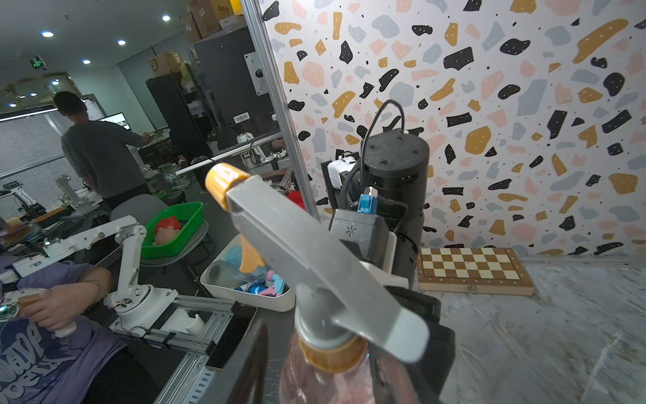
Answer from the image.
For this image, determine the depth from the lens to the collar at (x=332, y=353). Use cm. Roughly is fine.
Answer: 8
